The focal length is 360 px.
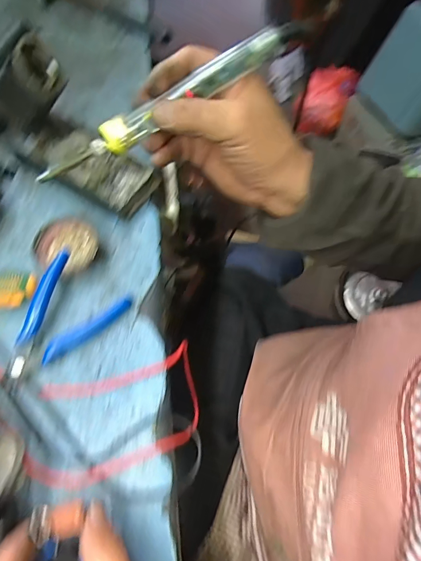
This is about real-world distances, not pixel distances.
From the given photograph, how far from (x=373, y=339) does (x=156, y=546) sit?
0.217 meters

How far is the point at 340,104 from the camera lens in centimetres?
151.5

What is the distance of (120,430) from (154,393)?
0.127 feet

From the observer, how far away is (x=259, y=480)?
12.71 inches

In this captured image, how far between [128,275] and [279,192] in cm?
16.7

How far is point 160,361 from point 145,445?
6.7 cm

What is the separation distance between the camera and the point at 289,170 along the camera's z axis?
0.284 metres

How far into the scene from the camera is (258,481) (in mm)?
324

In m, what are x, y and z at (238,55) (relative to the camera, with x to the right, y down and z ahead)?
(0.021, -0.164, 0.260)

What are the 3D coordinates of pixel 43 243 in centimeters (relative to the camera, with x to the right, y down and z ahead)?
(-16.9, -3.8, 36.2)

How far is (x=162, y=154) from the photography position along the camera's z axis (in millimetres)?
286

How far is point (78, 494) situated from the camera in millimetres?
266

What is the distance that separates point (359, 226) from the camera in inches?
12.40

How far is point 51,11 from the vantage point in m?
0.570

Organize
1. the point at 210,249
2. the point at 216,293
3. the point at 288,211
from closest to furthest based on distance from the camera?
the point at 288,211, the point at 216,293, the point at 210,249

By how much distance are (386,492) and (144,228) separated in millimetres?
304

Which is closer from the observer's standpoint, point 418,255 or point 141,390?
point 141,390

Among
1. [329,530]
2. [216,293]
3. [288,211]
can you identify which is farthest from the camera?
[216,293]

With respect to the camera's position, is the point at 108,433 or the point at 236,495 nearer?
the point at 108,433

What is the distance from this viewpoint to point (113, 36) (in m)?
0.535

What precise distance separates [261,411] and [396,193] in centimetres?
24.4

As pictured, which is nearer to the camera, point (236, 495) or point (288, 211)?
point (288, 211)

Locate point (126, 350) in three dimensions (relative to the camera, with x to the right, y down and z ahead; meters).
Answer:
(-0.075, 0.063, 0.321)
